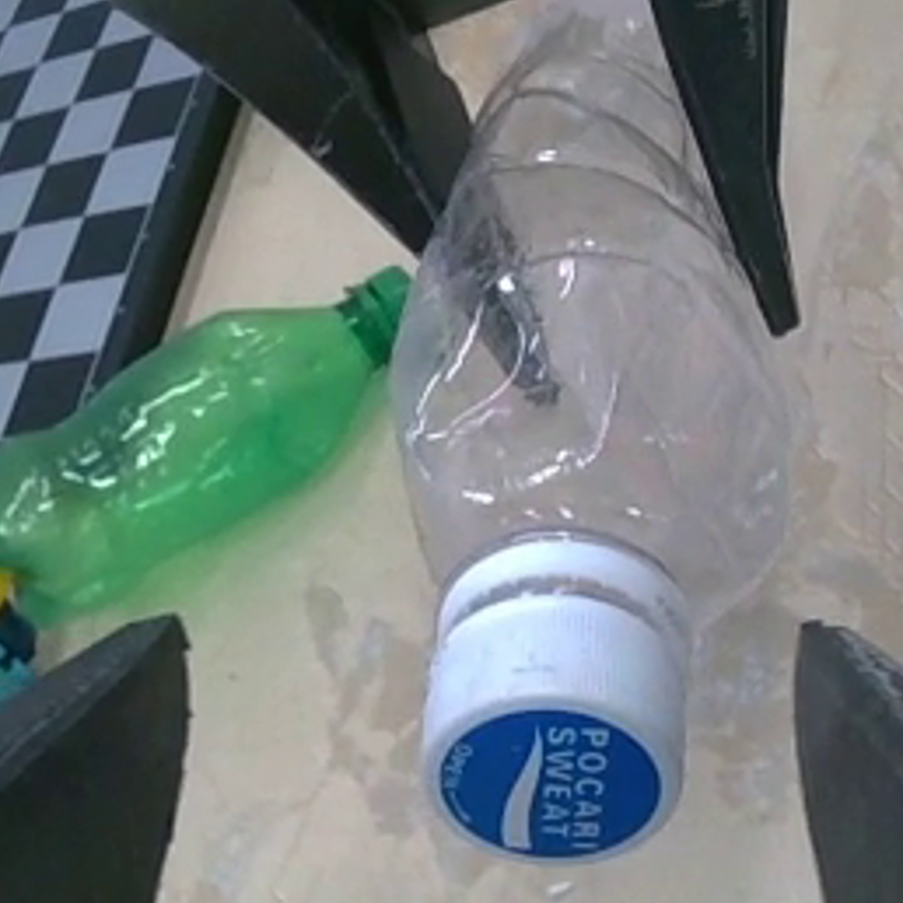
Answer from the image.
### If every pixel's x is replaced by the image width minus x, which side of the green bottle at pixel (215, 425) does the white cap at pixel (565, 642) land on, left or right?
left

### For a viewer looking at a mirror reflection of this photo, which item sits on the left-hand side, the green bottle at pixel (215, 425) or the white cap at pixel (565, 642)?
the white cap

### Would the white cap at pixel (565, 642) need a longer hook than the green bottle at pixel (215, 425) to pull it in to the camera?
no

